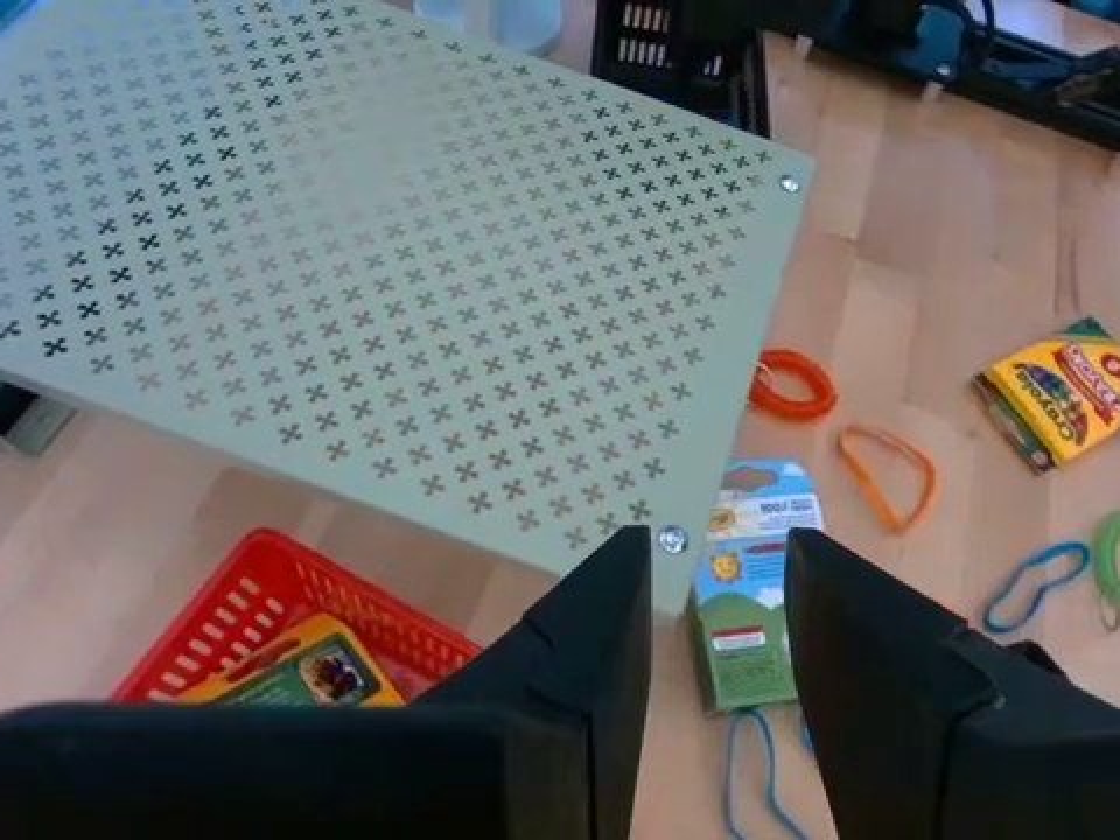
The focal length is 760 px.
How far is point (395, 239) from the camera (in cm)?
27.7
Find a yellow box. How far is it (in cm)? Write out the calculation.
Location: (1067, 388)
Edges: (1041, 342), (1098, 441)
Apparent size = sqrt((1098 - 1041)^2 + (441 - 342)^2) = 114 px
Real size ≈ 6.9 cm
Depth = focal length * real size / apparent size = 760 * 6.9 / 114 = 46.0 cm
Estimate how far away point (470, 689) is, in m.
0.061
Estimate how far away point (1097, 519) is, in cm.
43.3
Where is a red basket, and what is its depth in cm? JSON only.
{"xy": [274, 584], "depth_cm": 32.1}
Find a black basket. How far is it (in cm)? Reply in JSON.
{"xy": [642, 57], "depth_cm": 53.5}
